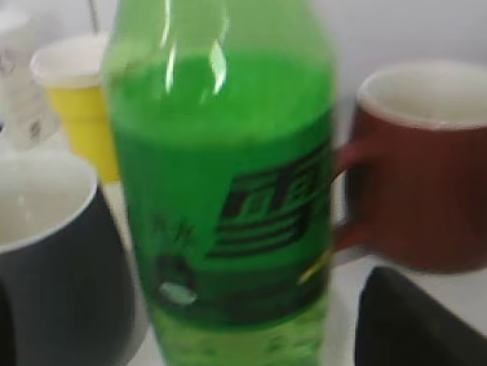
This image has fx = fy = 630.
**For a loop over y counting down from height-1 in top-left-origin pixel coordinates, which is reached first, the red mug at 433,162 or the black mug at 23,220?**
The black mug

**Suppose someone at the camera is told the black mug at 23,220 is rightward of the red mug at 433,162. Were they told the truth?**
No

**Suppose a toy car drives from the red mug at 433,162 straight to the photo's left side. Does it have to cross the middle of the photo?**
Yes

